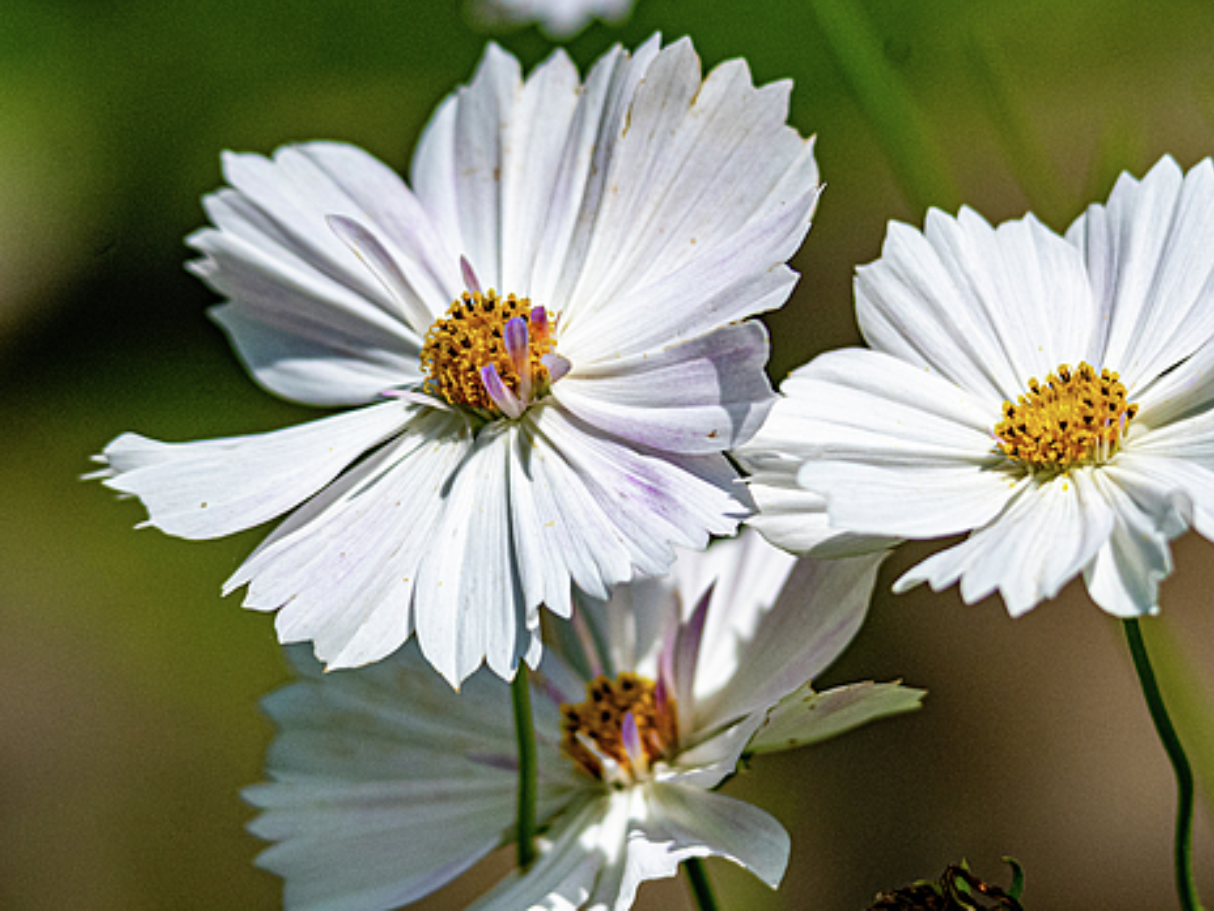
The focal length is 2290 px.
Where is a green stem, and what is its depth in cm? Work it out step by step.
Position in the image: (524, 768)
Opposite edges: (521, 671), (527, 870)
Span in the image = √((527 - 521)² + (870 - 671)²) = 199 px
Real span ≈ 1.9 cm
Distance = focal length × real span / span in the image = 2290 × 1.9 / 199 = 21.9 cm
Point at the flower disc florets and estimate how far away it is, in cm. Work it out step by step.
Position in the image: (490, 354)
Opposite edges: (419, 354), (561, 357)
Span in the image = √((561 - 419)² + (357 - 354)²) = 142 px
Real span ≈ 1.5 cm
Distance = focal length × real span / span in the image = 2290 × 1.5 / 142 = 24.2 cm
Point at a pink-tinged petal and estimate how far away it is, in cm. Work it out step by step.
Position in the image: (244, 469)
Opposite edges: (111, 488), (414, 417)
Span in the image = √((414 - 111)² + (488 - 417)²) = 311 px
Real span ≈ 3.2 cm
Distance = focal length × real span / span in the image = 2290 × 3.2 / 311 = 23.6 cm
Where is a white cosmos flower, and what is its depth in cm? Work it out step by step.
Position in the image: (493, 354)
Opposite edges: (226, 590), (786, 92)
Span in the image = √((786 - 226)² + (590 - 92)²) = 749 px
Real span ≈ 7.8 cm
Distance = focal length × real span / span in the image = 2290 × 7.8 / 749 = 23.8 cm
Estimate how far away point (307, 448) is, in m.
0.240
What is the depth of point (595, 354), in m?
0.240
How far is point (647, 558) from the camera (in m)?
0.215
